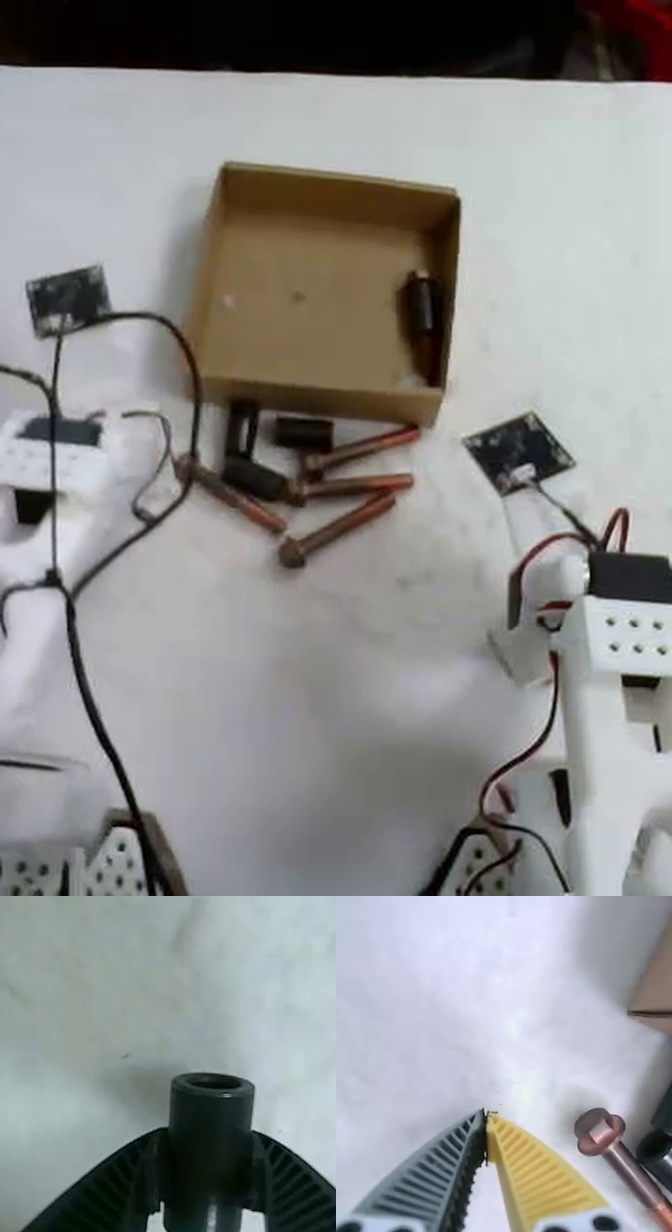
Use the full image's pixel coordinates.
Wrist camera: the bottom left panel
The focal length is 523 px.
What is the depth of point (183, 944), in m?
0.129
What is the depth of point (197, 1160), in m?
0.118
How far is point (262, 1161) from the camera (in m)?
0.114
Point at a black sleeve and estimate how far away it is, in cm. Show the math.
Location: (210, 1141)
Endpoints: (169, 1159), (261, 1159)
Size in the image = 261 - 169 = 92 px
Physical size ≈ 2.2 cm
Distance from the camera = focal length × physical size / size in the image = 523 × 2.2 / 92 = 12.5 cm
